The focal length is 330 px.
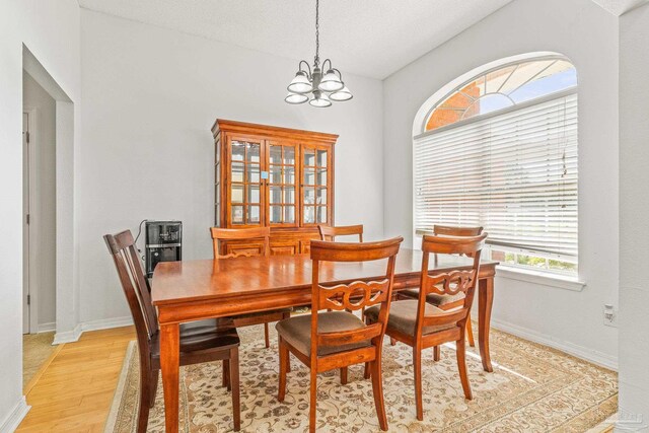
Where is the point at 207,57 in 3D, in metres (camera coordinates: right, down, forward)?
(-1.30, -1.76, 3.63)

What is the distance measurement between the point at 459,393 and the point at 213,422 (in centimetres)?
143

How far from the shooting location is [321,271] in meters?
1.90

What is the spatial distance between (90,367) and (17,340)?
2.27ft

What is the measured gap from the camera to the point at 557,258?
273cm

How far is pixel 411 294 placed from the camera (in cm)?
257

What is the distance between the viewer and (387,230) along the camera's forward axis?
468cm

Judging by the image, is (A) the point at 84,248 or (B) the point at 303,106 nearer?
(A) the point at 84,248

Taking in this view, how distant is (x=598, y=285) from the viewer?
2.39 metres

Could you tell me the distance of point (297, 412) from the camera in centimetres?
181

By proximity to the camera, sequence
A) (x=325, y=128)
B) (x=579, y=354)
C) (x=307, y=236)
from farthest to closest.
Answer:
1. (x=325, y=128)
2. (x=307, y=236)
3. (x=579, y=354)

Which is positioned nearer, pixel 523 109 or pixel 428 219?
pixel 523 109

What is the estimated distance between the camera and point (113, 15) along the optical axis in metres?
3.22

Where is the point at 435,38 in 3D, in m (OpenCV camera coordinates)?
(1.22, -1.96, 3.60)

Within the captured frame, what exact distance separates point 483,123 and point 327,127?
1874mm

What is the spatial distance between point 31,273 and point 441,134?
4427 mm

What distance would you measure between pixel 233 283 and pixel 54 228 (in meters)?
2.57

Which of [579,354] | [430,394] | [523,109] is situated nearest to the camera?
[430,394]

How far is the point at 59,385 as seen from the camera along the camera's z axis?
212 centimetres

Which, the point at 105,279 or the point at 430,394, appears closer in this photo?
the point at 430,394

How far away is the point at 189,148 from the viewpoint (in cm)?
353

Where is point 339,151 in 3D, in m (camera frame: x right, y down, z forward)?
(0.20, -0.88, 4.44)

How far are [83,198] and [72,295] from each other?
905 mm
